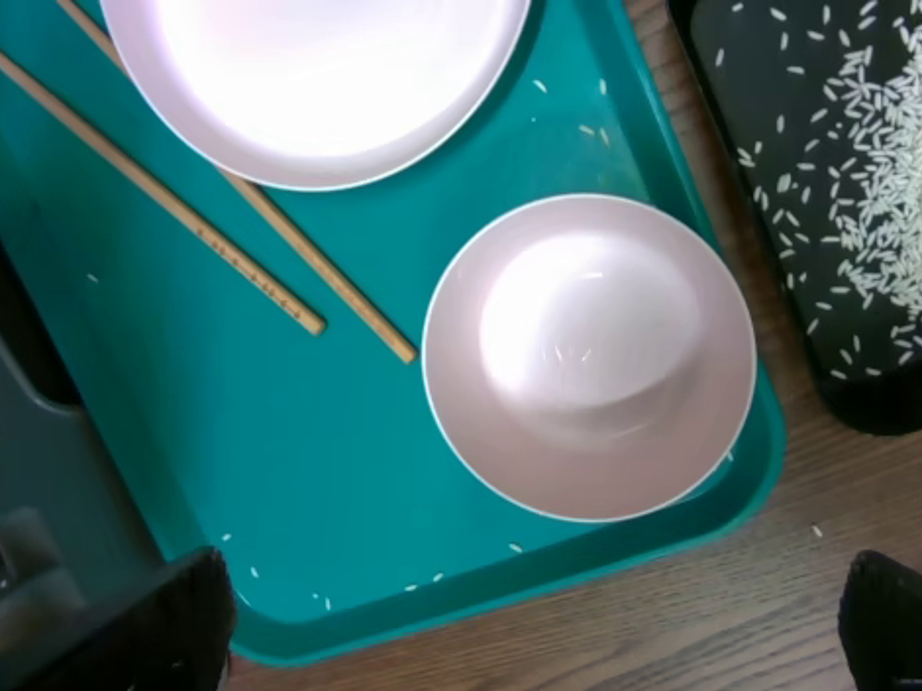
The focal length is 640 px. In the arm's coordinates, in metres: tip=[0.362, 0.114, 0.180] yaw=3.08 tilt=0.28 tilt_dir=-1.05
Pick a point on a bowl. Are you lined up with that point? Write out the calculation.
Bowl: at (589, 352)
Going straight down, the gripper lands at: (603, 350)
Gap right in the image ≈ -0.006 m
Gap up in the image ≈ -0.001 m
Image right, in the arm's axes = (cos(yaw), sin(yaw)) = (cos(3.08), sin(3.08)) = (-0.998, 0.062)
Image up, in the arm's axes = (-sin(yaw), cos(yaw)) = (-0.062, -0.998)
Move = gap right × image right + gap up × image up = -0.006 × (-0.998, 0.062) + (-0.001) × (-0.062, -0.998) = (0.006, 0.001) m
New position = tip + move = (0.362, 0.114) + (0.006, 0.001) = (0.368, 0.115) m
Length of the move = √(0.006² + 0.001²) = 0.006 m
Lined up (within 0.02 m)? 0.006 < 0.02, so yes
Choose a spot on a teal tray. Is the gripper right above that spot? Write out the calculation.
Teal tray: at (289, 464)
Going straight down, the gripper lands at: (603, 350)
Gap right in the image ≈ -0.153 m
Gap up in the image ≈ -0.065 m
Image right, in the arm's axes = (cos(yaw), sin(yaw)) = (cos(3.08), sin(3.08)) = (-0.998, 0.062)
Image up, in the arm's axes = (-sin(yaw), cos(yaw)) = (-0.062, -0.998)
Move = gap right × image right + gap up × image up = -0.153 × (-0.998, 0.062) + (-0.065) × (-0.062, -0.998) = (0.157, 0.055) m
New position = tip + move = (0.362, 0.114) + (0.157, 0.055) = (0.519, 0.169) m
Length of the move = √(0.157² + 0.055²) = 0.166 m
Lined up (within 0.02 m)? 0.166 ≥ 0.02, so no
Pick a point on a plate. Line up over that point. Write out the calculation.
Plate: at (314, 91)
Going straight down, the gripper lands at: (603, 350)
Gap right in the image ≈ -0.127 m
Gap up in the image ≈ 0.109 m
Image right, in the arm's axes = (cos(yaw), sin(yaw)) = (cos(3.08), sin(3.08)) = (-0.998, 0.062)
Image up, in the arm's axes = (-sin(yaw), cos(yaw)) = (-0.062, -0.998)
Move = gap right × image right + gap up × image up = -0.127 × (-0.998, 0.062) + 0.109 × (-0.062, -0.998) = (0.120, -0.117) m
New position = tip + move = (0.362, 0.114) + (0.120, -0.117) = (0.482, -0.003) m
Length of the move = √(0.120² + (-0.117)²) = 0.168 m
Already lined up (within 0.02 m)? 0.168 ≥ 0.02, so no
